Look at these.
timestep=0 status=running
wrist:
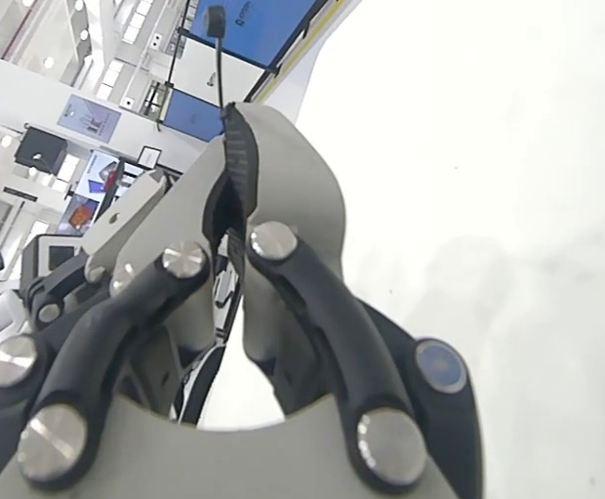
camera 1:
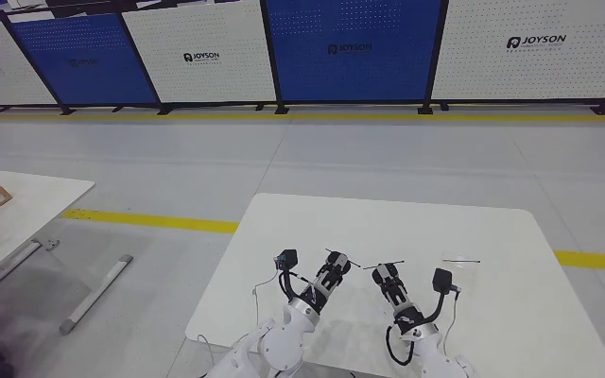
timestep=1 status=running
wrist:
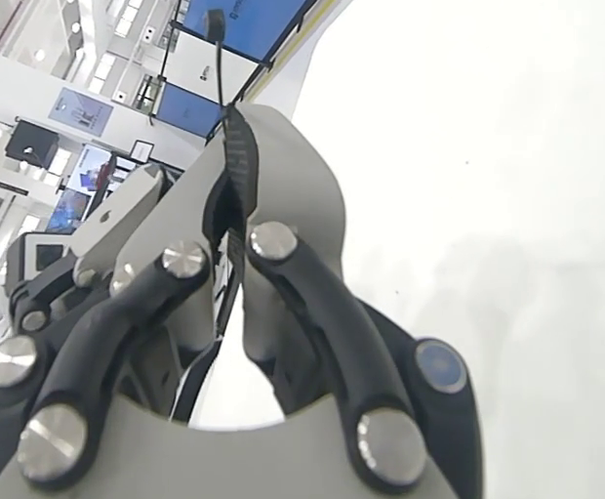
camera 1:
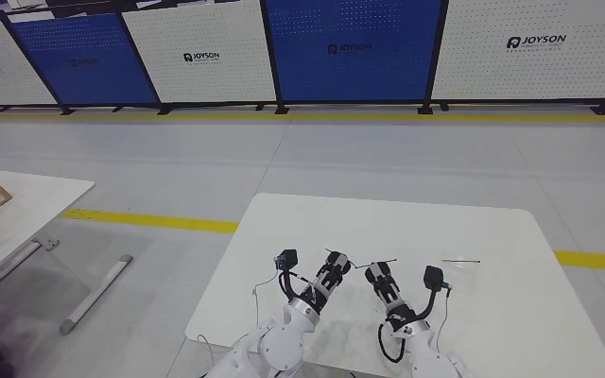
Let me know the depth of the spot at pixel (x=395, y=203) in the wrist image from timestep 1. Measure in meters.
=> About 0.33 m
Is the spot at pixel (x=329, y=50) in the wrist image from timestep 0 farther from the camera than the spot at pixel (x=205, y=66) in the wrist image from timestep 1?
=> No
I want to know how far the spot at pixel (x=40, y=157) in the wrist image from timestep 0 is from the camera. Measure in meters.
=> About 4.87 m
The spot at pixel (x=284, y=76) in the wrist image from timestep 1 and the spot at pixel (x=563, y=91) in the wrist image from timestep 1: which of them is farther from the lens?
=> The spot at pixel (x=284, y=76) in the wrist image from timestep 1
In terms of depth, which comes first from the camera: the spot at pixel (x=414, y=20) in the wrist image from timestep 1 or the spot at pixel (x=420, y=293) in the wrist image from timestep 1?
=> The spot at pixel (x=420, y=293) in the wrist image from timestep 1
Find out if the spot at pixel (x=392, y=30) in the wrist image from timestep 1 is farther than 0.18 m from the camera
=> Yes
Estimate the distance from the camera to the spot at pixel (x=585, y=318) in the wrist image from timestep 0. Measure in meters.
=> About 0.20 m
